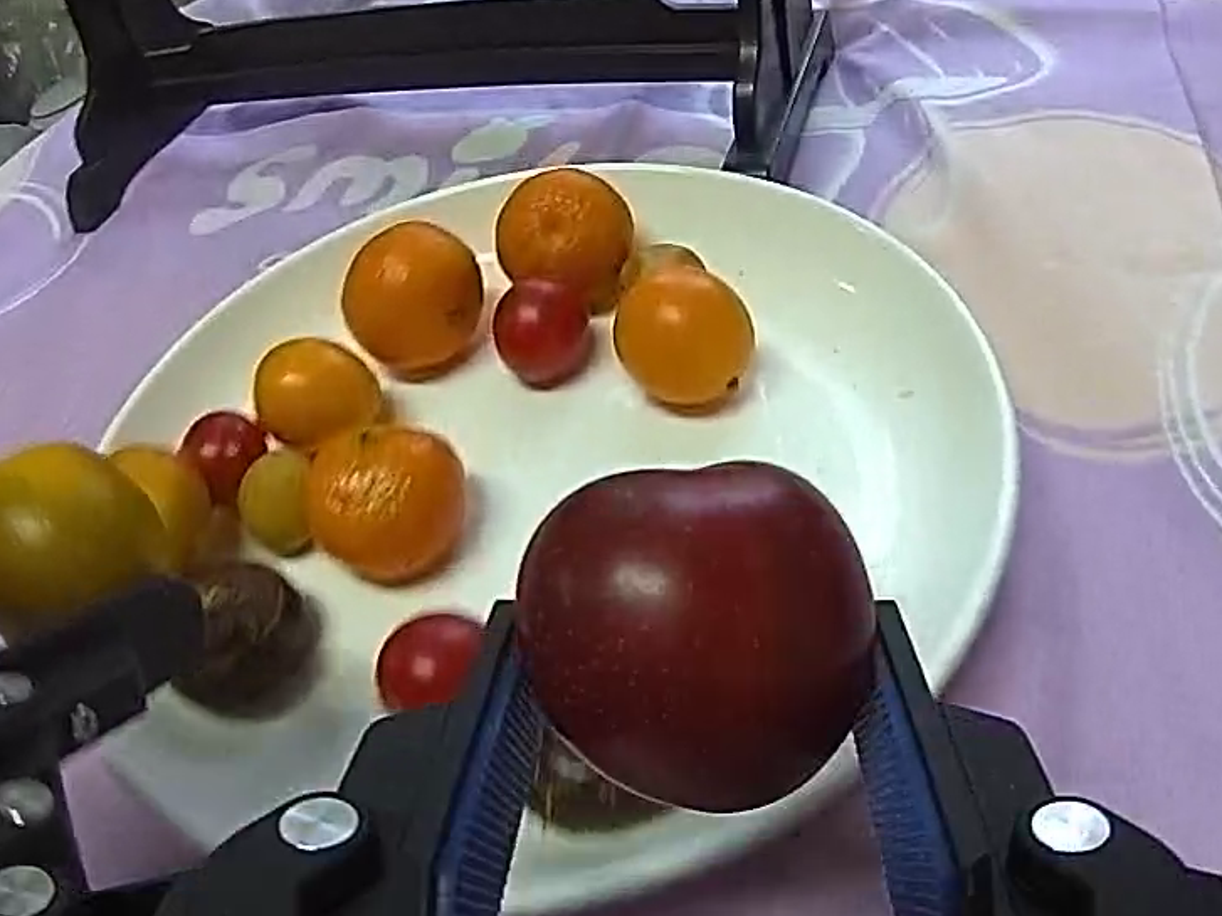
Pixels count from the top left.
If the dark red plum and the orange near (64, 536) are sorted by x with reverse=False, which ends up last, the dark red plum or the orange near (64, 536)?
the dark red plum
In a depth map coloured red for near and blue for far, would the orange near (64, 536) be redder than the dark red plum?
no
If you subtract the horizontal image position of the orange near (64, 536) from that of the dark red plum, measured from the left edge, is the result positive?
yes
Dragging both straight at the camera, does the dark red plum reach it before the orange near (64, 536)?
yes
